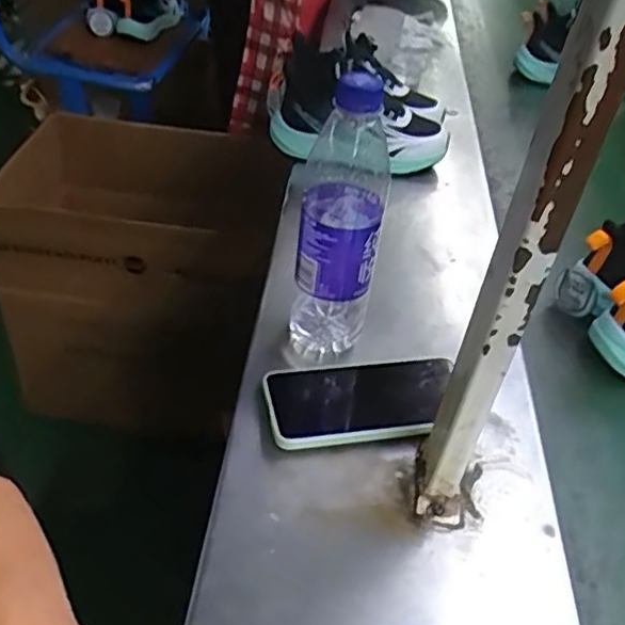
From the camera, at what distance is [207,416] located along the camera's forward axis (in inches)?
44.83

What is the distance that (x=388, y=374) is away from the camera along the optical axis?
1.823 ft

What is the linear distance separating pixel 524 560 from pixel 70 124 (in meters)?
1.122

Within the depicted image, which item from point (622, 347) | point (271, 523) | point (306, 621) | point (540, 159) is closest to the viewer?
point (540, 159)

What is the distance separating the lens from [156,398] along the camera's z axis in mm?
1170

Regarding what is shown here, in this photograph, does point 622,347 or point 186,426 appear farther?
point 186,426

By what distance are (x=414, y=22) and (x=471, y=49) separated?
155mm

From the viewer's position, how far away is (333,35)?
1.116 m

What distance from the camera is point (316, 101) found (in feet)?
2.674

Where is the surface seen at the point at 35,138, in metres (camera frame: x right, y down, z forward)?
(-0.514, -0.324, 1.255)

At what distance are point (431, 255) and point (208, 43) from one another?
35.37 inches

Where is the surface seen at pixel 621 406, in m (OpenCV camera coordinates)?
(0.270, 0.082, 0.590)

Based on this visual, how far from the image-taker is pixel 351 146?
45.6 centimetres

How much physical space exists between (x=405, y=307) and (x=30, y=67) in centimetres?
99.6

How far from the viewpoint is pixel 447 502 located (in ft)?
1.534

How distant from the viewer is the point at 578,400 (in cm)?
59.6

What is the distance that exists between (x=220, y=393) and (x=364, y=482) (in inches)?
26.35

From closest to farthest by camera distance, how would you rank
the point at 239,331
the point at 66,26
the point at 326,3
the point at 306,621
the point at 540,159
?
the point at 540,159
the point at 306,621
the point at 239,331
the point at 326,3
the point at 66,26

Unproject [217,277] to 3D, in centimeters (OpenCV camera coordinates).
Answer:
(-14.8, -5.4, 104.9)

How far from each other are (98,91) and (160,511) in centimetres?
90.0

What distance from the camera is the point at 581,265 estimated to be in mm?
654

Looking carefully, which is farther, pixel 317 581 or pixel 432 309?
pixel 432 309

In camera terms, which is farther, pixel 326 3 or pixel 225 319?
pixel 326 3
